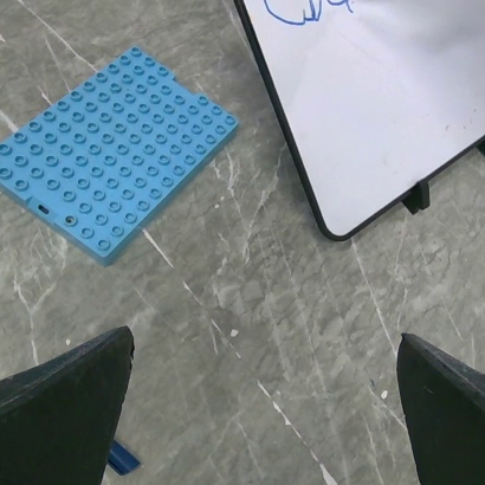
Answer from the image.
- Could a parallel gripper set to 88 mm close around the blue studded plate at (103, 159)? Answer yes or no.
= No.
